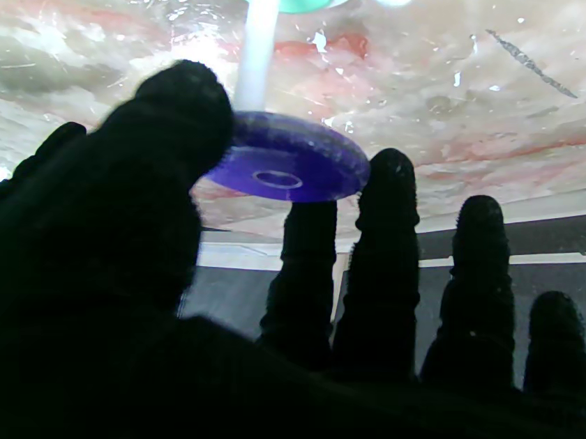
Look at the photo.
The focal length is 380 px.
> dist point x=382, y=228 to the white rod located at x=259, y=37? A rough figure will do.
8 cm
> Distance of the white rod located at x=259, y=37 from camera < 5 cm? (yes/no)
No
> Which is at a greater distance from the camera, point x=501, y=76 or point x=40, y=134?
Point x=40, y=134
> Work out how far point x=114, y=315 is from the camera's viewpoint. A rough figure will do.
6 cm
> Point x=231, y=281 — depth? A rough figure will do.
111 cm
